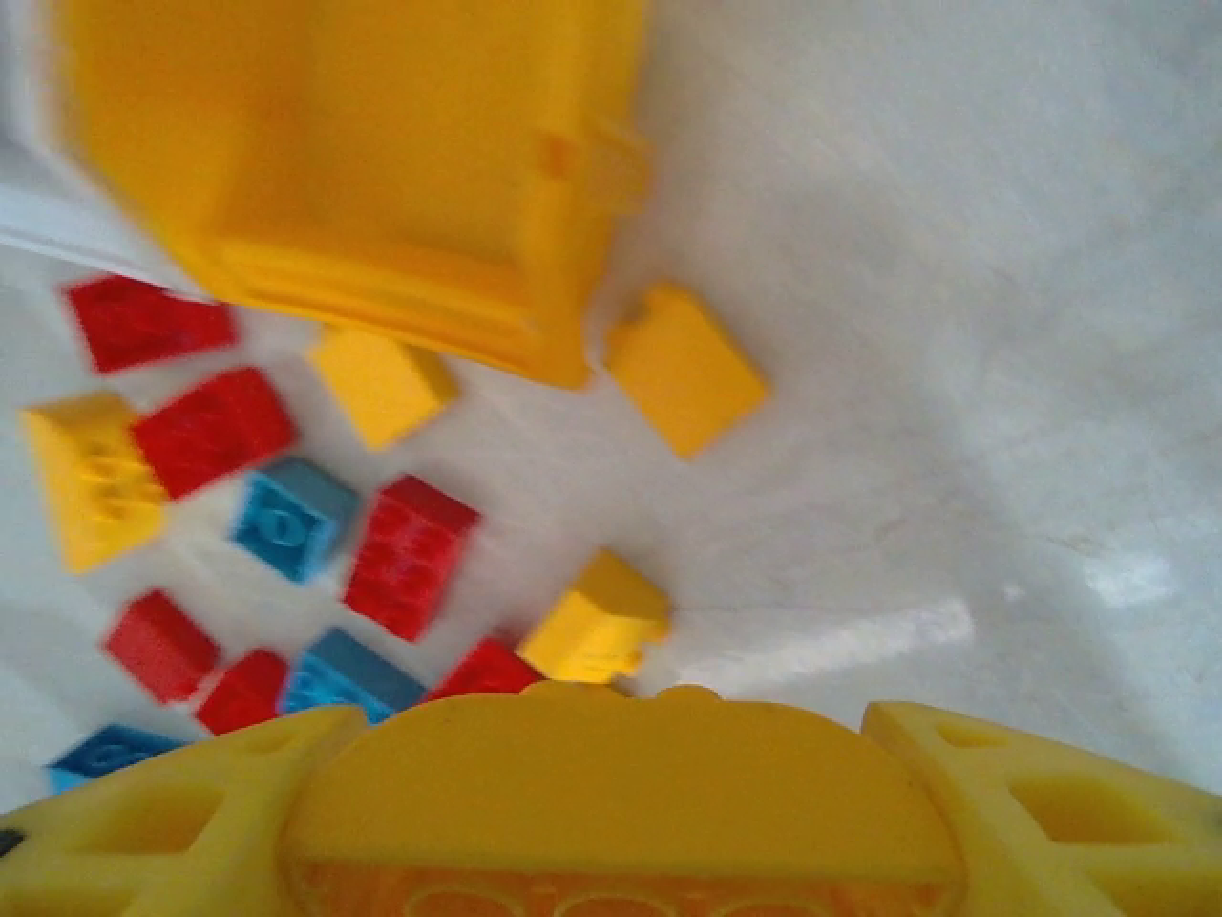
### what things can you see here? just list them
red, blue and yellow toy bricks, a yellow-orange bin, part of something white, and a yellow gripper with a curved yellow block.

### Please work out how wide the loose yellow lego @ (686, 369) is.
about 40 mm

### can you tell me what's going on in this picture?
a yellow gripper is holding a curved yellow block above a pale surface scattered with red, blue and yellow toy bricks, next to a yellow-orange bin.

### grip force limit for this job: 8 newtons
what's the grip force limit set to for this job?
it's set to 8 newtons.

